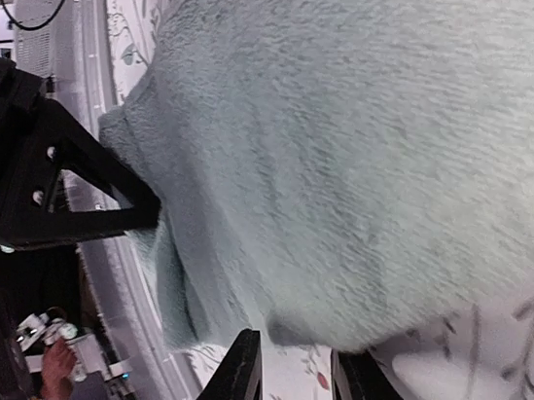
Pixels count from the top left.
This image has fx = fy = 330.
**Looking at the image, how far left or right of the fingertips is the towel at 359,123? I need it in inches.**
0.6 in right to line up with the towel at 359,123.

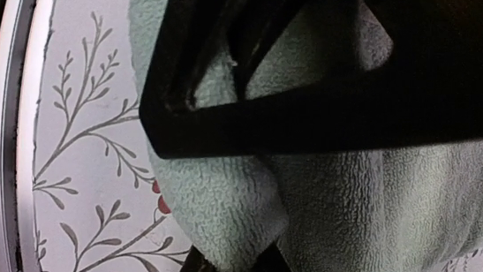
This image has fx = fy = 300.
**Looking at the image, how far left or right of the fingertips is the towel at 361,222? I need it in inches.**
1.9 in right to line up with the towel at 361,222.

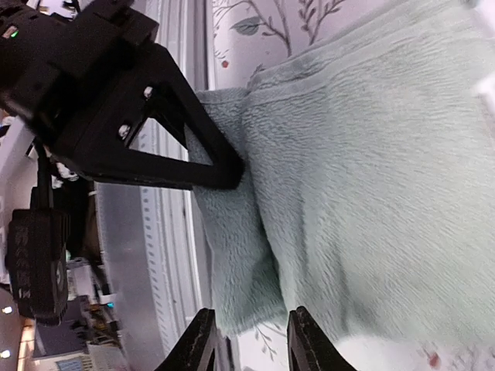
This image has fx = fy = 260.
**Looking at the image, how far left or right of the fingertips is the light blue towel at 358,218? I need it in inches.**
1.8 in right to line up with the light blue towel at 358,218.

